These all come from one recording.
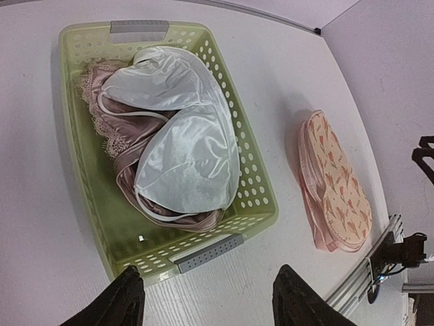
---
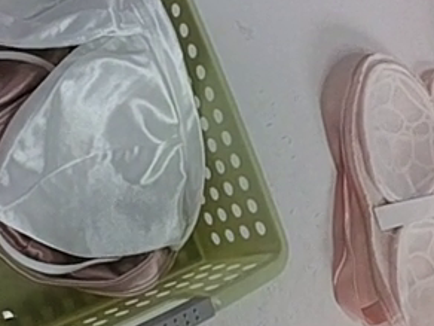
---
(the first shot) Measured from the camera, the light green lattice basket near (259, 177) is 11.3 in away.
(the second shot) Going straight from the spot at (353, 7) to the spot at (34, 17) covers 15.1 in.
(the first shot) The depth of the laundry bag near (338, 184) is 17.6 in.
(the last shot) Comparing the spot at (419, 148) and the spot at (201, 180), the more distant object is the spot at (419, 148).
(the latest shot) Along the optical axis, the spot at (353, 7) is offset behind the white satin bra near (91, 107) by 10.8 in.
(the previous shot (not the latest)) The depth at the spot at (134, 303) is 3.2 in.
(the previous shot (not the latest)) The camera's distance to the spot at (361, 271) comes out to 17.9 in.
